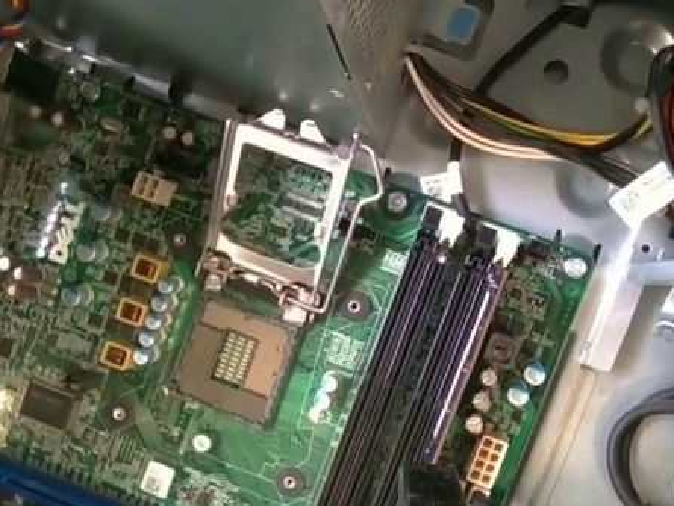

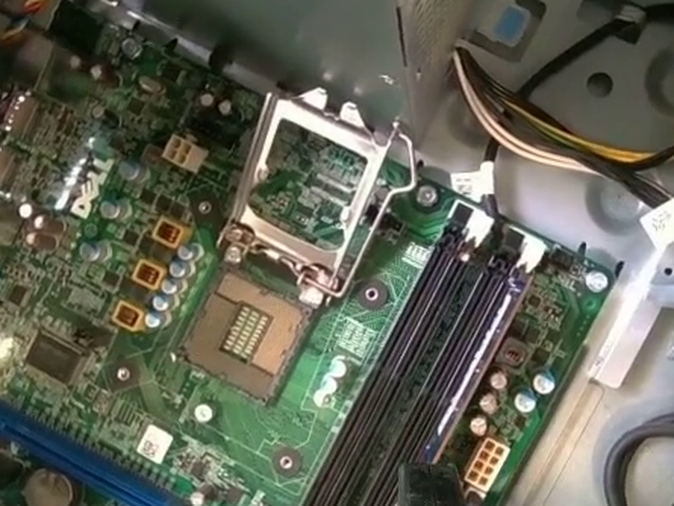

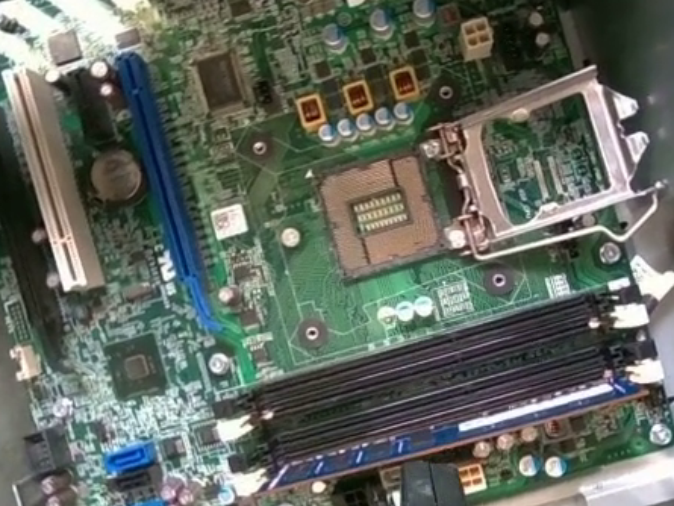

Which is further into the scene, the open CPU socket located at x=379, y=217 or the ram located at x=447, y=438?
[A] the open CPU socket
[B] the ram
A

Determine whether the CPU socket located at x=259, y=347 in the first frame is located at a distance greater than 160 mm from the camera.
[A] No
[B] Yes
B

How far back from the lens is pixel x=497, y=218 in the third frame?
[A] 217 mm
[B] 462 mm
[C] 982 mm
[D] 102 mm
A

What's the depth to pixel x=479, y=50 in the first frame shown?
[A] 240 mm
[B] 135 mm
A

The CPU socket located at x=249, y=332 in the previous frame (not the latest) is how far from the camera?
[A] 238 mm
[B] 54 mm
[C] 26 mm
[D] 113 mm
A

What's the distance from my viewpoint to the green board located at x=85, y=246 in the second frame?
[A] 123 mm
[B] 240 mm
B

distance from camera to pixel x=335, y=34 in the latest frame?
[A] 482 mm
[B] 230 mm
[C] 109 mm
B

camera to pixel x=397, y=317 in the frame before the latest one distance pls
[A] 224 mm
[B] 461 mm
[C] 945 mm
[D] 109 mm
A

